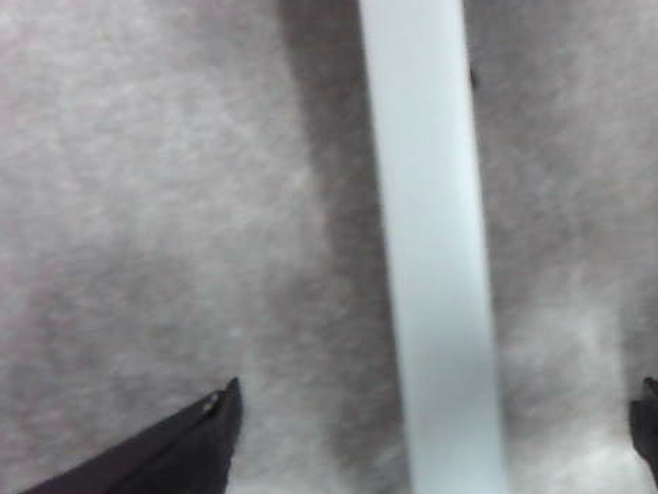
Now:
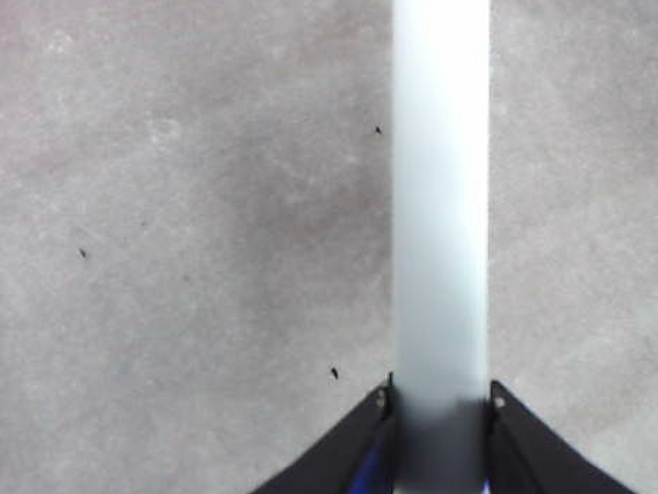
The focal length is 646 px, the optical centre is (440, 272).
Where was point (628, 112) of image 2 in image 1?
out of view
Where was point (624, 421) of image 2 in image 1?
out of view
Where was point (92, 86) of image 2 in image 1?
out of view
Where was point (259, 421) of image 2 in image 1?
out of view
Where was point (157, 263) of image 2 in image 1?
out of view
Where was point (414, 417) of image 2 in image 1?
moved
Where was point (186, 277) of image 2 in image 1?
out of view
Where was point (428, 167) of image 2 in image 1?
moved
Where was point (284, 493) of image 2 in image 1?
on the gripper
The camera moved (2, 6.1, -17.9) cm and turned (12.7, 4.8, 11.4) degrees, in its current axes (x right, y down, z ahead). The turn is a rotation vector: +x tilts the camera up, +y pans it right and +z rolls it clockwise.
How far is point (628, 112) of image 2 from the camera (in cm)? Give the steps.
Same point in image 1: out of view, so can't triangulate
Depth ≈ 34.4 cm
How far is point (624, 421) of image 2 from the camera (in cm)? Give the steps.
Same point in image 1: out of view, so can't triangulate
Depth ≈ 29.8 cm
